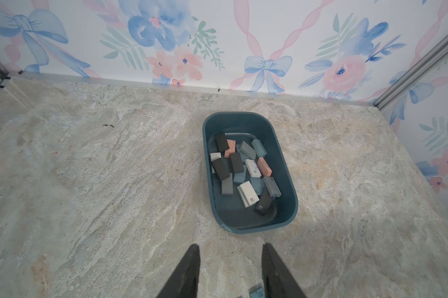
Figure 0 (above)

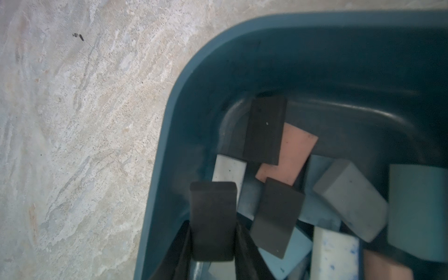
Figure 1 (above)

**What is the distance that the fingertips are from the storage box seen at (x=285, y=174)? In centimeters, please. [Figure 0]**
27.7

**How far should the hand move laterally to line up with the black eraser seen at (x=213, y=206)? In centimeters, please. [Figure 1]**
left by 0.1

